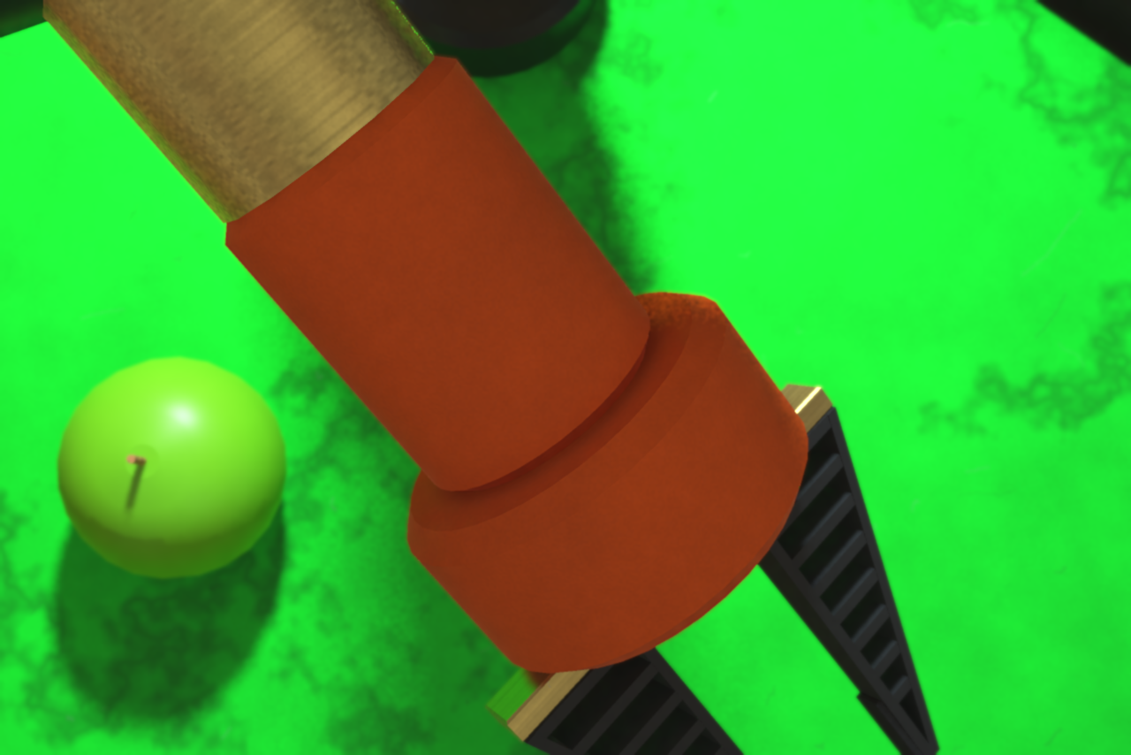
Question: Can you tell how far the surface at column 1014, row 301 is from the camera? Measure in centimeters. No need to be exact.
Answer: 45

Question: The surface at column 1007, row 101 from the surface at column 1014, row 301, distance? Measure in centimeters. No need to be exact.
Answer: 7

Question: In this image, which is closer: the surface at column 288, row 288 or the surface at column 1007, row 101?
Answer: surface at column 288, row 288

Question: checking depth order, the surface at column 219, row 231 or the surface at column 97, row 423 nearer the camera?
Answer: surface at column 97, row 423

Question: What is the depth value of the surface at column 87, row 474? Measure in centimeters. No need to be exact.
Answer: 38

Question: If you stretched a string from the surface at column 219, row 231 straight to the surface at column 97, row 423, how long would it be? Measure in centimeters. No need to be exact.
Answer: 10

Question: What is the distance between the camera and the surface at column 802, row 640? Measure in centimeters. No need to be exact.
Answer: 43

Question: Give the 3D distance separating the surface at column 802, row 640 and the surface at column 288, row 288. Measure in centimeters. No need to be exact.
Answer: 27

